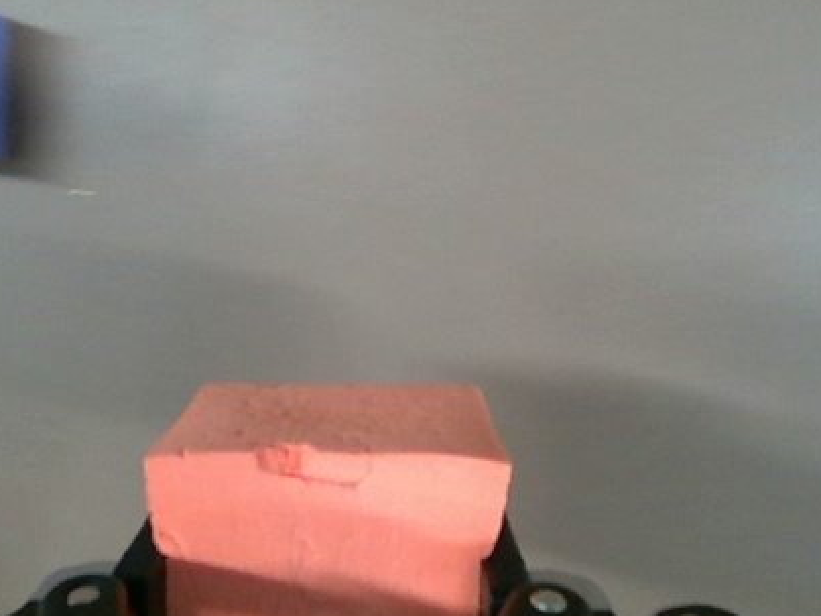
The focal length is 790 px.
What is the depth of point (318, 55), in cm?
30.1
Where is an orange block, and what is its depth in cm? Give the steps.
Location: (328, 515)
Endpoints: (169, 561), (480, 561)
Span in pixels = 480 - 169 = 311 px
Physical span: about 5.2 cm
Depth = focal length * physical span / span in pixels = 790 * 5.2 / 311 = 13.2 cm
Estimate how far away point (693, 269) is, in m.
0.284
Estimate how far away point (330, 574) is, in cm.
13.3
